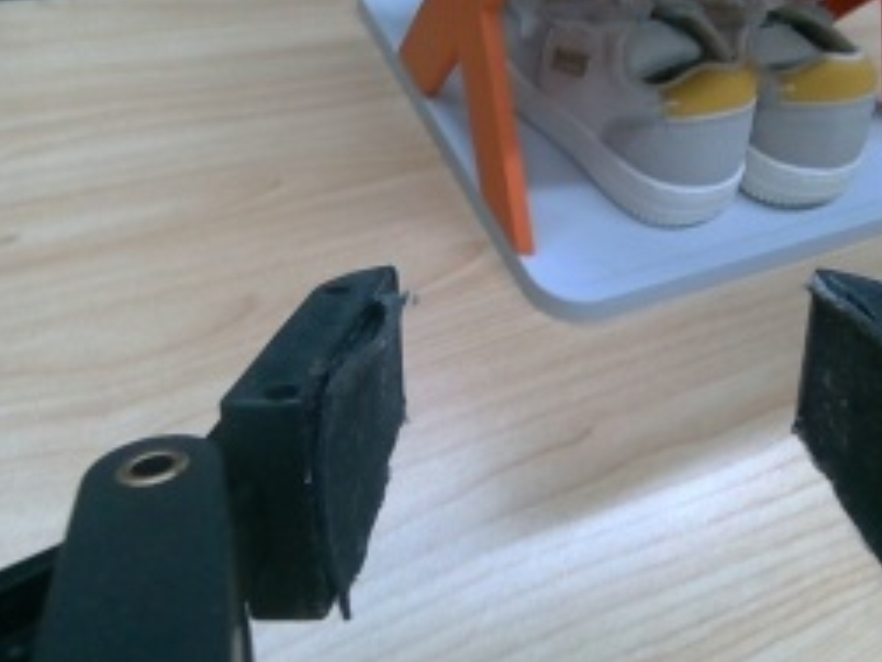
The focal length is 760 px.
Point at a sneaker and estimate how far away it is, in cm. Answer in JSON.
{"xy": [631, 78], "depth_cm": 29.5}
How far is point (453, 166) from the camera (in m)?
0.337
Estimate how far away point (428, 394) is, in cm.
26.2
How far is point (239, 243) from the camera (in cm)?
29.6
